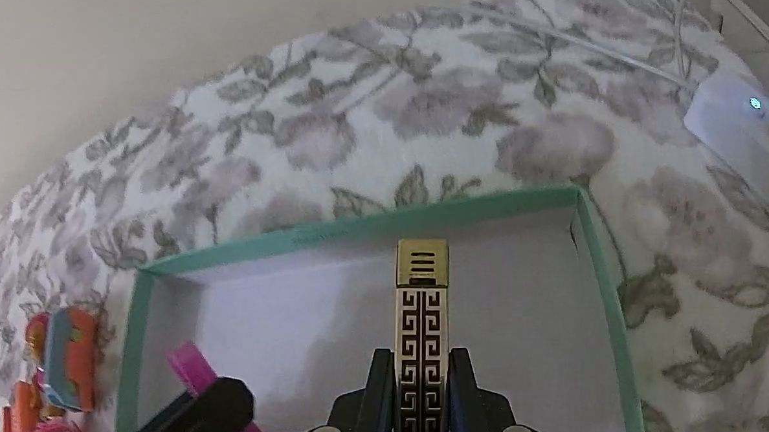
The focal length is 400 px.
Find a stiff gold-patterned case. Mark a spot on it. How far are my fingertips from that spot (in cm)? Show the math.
Where the fingertips would meet: pixel (419, 365), depth ≈ 12.9 cm
Stiff gold-patterned case: pixel (424, 350), depth ≈ 11.0 cm
Forward = object depth - fingertip depth = 11.0 - 12.9 = -1.9 cm
Right of the fingertips ≈ 0.1 cm
Down from the fingertips ≈ -1.0 cm
Total distance = √(forward² + right² + down²) = √((-1.9)² + 0.1² + (-1.0)²) = 2.1 cm
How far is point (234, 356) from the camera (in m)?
0.180
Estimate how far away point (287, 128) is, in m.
0.246
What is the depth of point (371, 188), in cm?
20.8
